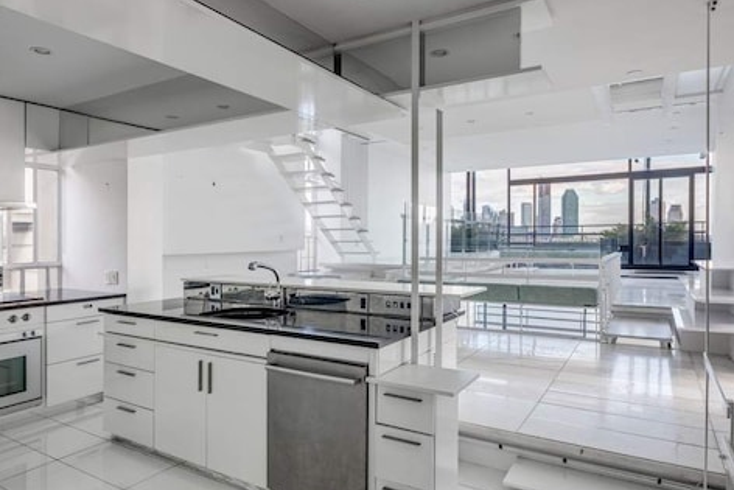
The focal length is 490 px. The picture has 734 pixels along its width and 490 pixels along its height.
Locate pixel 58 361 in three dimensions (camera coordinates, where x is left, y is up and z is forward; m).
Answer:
(2.46, -0.93, 3.85)

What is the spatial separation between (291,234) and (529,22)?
18.8 ft

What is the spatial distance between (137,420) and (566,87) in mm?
3878

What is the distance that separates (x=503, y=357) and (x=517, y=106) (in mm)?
2432

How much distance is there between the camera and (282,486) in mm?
2561

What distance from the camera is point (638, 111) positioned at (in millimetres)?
5645

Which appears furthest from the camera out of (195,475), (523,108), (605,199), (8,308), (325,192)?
(605,199)

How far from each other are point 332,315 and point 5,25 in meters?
2.47

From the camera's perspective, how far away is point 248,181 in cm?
688

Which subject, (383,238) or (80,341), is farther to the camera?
(383,238)

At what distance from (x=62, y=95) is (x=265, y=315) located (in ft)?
8.31

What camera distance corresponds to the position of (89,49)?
3004 millimetres

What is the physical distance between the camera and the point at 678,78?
15.1 ft

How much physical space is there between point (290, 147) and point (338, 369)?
4.89 meters

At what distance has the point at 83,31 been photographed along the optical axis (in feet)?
6.68

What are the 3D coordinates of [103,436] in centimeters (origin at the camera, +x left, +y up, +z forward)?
(188, -136, 345)

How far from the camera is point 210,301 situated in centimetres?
366

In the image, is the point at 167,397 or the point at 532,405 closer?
the point at 167,397

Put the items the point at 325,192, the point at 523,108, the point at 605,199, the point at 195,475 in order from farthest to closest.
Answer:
the point at 605,199
the point at 325,192
the point at 523,108
the point at 195,475

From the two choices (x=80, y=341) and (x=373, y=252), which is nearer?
(x=80, y=341)

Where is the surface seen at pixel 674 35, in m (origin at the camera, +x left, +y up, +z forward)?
(-1.72, 1.18, 2.83)

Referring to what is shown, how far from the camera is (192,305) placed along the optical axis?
353 cm

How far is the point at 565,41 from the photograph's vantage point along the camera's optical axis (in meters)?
2.91
